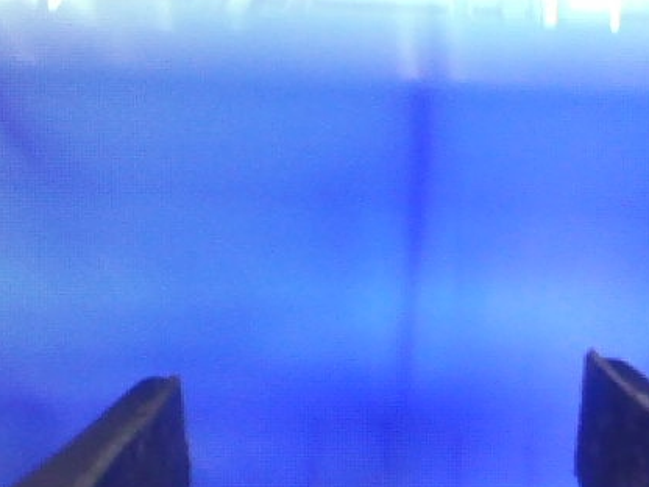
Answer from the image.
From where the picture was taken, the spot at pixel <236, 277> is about 18.6 centimetres away.
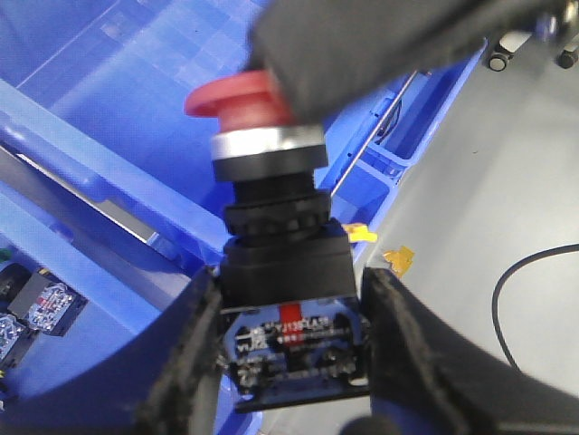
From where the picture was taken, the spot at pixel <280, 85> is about 10.3 centimetres away.
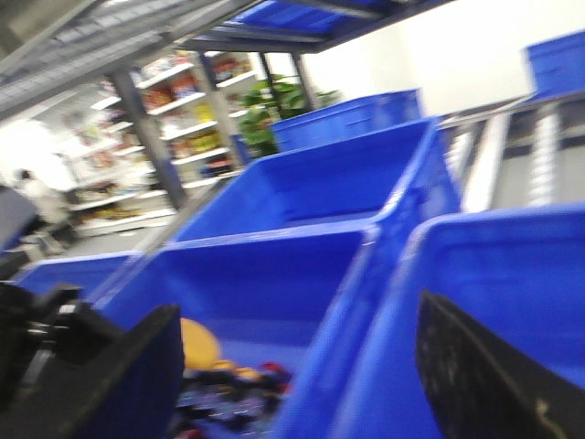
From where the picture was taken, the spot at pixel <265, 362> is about 56.9 centimetres away.
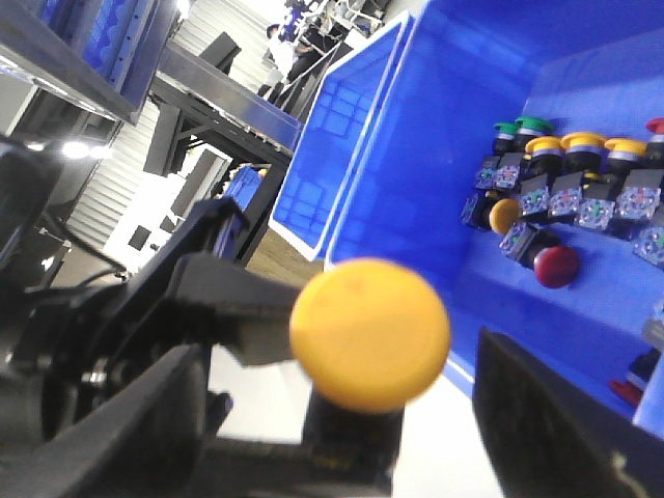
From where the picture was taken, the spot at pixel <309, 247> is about 65.9 centimetres away.
